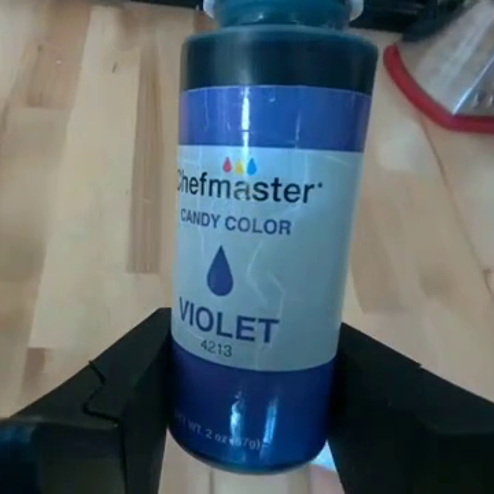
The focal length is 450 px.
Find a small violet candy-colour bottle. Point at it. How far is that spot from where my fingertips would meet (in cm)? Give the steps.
Where the fingertips would meet: at (241, 329), depth ≈ 11.0 cm
Small violet candy-colour bottle: at (266, 233), depth ≈ 7.3 cm
Forward = object depth - fingertip depth = 7.3 - 11.0 = -3.7 cm
Right of the fingertips ≈ 0.1 cm
Down from the fingertips ≈ -2.2 cm
Straight-line distance = √(forward² + right² + down²) = √((-3.7)² + 0.1² + (-2.2)²) = 4.3 cm
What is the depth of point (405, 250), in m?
0.280
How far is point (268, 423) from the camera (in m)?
0.080
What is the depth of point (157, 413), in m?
0.080
